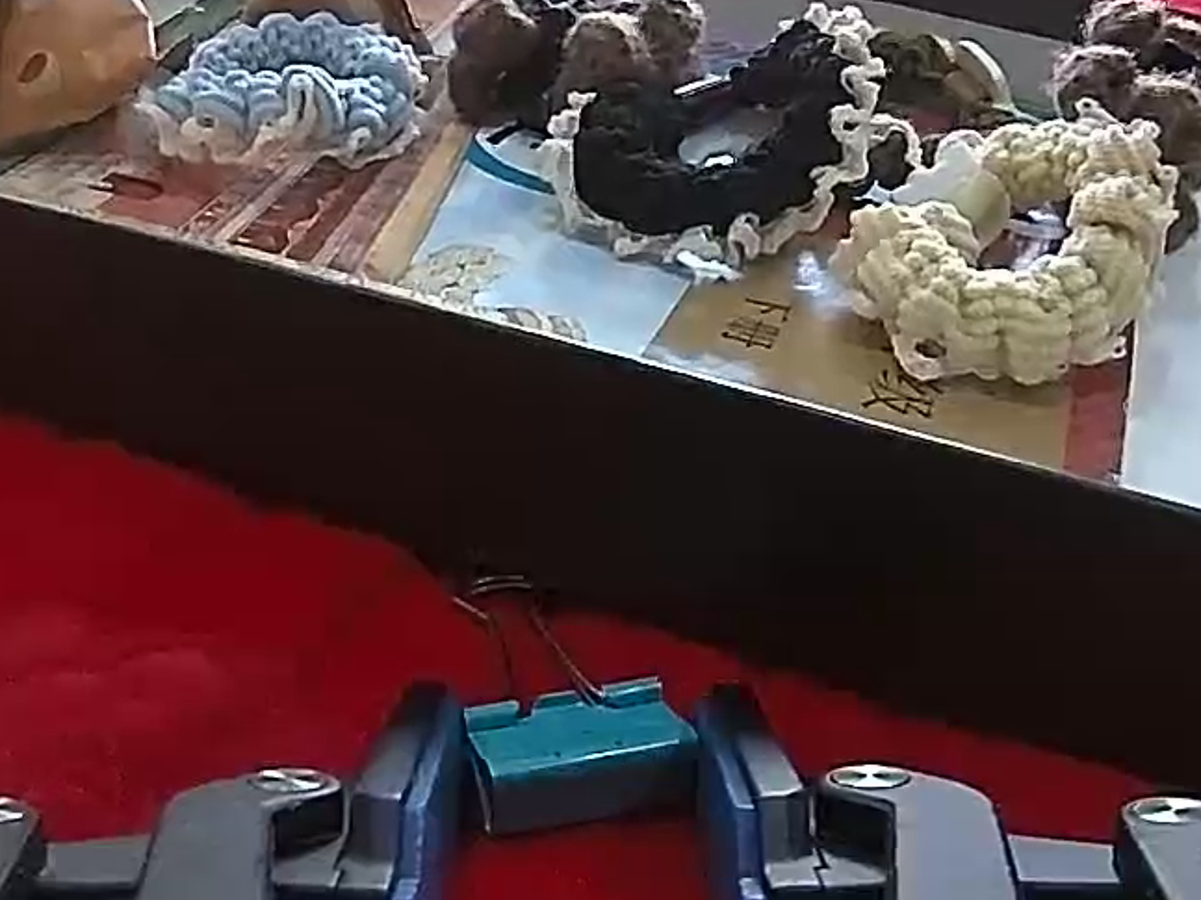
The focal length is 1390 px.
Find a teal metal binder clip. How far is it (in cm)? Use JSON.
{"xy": [578, 748], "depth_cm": 14.5}
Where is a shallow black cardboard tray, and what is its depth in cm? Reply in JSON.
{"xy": [778, 591], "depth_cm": 17.7}
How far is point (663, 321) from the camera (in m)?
0.248
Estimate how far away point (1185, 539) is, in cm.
14.8
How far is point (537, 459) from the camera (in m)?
0.183
